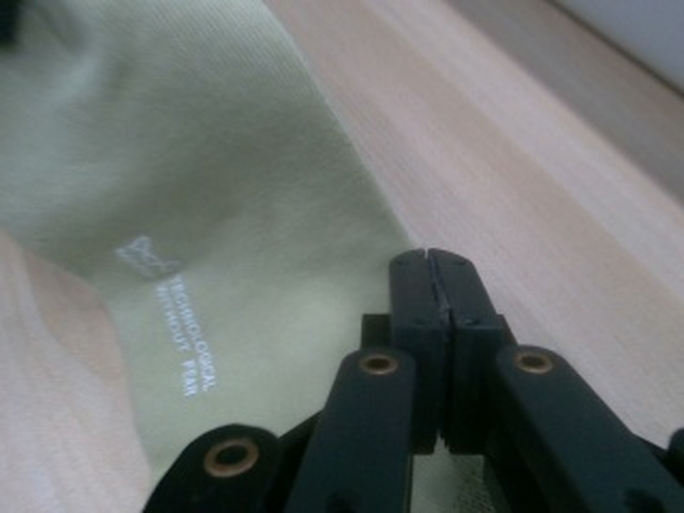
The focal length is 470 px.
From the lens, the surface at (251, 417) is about 10 cm away.
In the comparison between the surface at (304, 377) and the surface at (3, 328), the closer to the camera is the surface at (304, 377).
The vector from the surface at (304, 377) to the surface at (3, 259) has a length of 11 cm.
